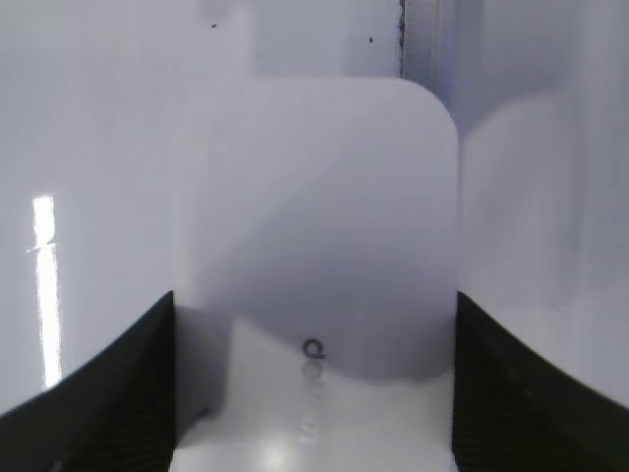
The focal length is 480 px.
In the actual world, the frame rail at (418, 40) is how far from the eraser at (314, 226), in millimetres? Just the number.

98

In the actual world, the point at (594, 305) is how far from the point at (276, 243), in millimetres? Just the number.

141

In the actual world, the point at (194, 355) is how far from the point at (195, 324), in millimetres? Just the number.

7

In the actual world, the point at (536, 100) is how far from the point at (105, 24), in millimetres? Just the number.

160

